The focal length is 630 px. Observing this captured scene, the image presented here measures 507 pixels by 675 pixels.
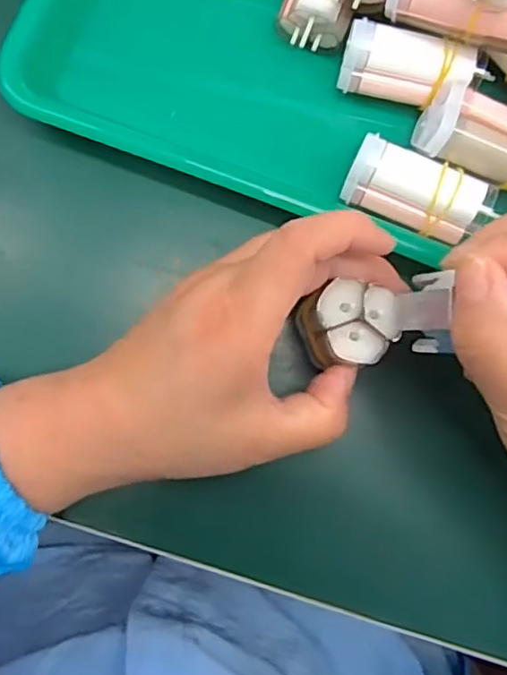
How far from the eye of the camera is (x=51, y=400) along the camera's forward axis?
0.254 meters

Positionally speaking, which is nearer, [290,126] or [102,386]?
[102,386]

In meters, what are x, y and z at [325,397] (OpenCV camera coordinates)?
(0.028, 0.023, 0.254)

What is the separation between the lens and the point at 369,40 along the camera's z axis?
292mm

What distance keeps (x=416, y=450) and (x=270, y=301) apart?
0.150 metres

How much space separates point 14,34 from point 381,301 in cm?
21.8

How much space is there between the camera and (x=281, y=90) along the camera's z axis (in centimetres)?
33.2

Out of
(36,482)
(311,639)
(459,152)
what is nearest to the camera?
(36,482)

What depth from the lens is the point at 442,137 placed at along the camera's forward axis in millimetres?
282

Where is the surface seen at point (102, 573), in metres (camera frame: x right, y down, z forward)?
(-0.101, 0.156, 0.436)

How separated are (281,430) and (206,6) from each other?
0.743 feet

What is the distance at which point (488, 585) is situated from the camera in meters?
0.320

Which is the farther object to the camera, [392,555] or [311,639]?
[311,639]

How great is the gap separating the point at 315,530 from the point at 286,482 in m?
0.027

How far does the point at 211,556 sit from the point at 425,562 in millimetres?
104

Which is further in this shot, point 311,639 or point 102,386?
point 311,639

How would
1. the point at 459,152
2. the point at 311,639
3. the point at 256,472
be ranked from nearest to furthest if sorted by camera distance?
the point at 459,152 < the point at 256,472 < the point at 311,639

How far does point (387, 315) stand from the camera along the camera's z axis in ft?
0.828

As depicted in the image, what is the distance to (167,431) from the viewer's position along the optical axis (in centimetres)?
23.9

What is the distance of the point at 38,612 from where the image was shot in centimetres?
41.0

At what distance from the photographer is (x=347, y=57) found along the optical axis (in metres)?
0.297

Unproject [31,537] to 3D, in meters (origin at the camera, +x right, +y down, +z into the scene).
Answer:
(-0.091, 0.081, 0.264)

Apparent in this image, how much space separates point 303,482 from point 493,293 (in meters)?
0.164
